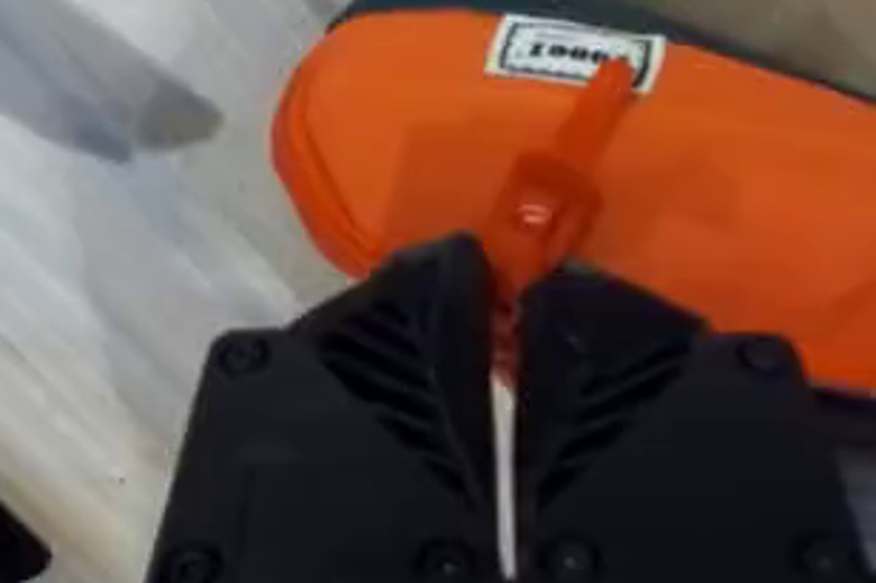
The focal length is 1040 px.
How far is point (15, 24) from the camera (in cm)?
30.5
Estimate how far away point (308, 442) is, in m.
0.127
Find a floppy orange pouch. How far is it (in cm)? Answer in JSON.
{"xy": [840, 228], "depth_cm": 21.2}
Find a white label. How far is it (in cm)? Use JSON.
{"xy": [550, 49], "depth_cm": 23.1}
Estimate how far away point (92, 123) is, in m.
0.317
